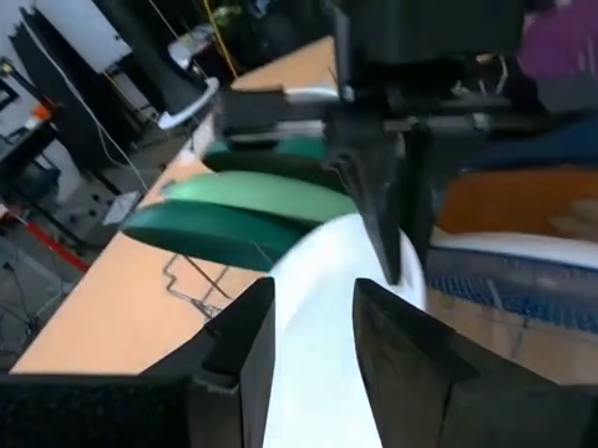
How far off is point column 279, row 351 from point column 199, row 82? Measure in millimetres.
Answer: 2059 millimetres
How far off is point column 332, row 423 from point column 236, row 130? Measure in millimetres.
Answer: 157 millimetres
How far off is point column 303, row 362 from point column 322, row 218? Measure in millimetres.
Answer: 144 millimetres
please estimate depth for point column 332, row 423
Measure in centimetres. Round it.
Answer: 21 centimetres
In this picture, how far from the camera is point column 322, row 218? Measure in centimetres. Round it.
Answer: 35 centimetres
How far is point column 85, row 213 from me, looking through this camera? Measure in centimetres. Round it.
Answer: 362 centimetres
